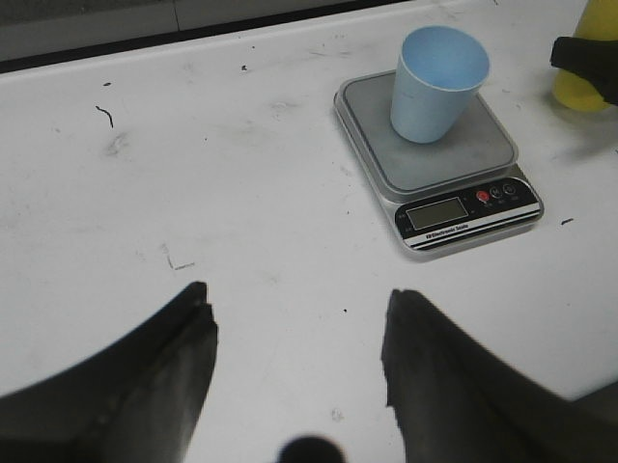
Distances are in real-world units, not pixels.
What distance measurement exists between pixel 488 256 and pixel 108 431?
41.6 centimetres

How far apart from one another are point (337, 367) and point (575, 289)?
0.226m

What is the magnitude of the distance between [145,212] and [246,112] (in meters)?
0.152

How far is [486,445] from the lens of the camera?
0.239ft

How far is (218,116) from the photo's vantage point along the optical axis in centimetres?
49.8

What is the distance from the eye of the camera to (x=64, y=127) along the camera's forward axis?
1.561 ft

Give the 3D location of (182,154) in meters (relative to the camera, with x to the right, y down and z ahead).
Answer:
(-0.126, -0.055, 0.470)

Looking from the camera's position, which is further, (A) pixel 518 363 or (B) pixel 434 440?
(A) pixel 518 363

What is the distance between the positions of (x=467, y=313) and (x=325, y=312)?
12.2 centimetres

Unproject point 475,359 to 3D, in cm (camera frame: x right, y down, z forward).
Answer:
(3.0, 2.7, 8.5)

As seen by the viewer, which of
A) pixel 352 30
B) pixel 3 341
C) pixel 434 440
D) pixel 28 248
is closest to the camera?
pixel 434 440

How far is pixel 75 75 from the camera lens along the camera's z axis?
20.17 inches

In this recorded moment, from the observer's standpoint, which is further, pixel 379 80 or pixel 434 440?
pixel 379 80

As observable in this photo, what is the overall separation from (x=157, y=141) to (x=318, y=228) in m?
0.185

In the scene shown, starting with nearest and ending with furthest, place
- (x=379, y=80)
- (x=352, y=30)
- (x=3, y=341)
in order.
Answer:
(x=3, y=341), (x=379, y=80), (x=352, y=30)

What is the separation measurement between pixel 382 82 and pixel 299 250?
19.6 cm

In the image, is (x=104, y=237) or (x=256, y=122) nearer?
(x=104, y=237)

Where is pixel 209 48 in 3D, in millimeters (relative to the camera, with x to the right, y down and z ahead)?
(-116, -186, 548)

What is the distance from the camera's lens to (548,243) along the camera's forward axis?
44.7 cm

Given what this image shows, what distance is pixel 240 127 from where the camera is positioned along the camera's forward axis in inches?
19.40

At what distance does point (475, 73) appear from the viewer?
39.8 centimetres

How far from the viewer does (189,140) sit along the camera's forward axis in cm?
47.9

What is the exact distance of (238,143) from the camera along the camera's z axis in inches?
18.98
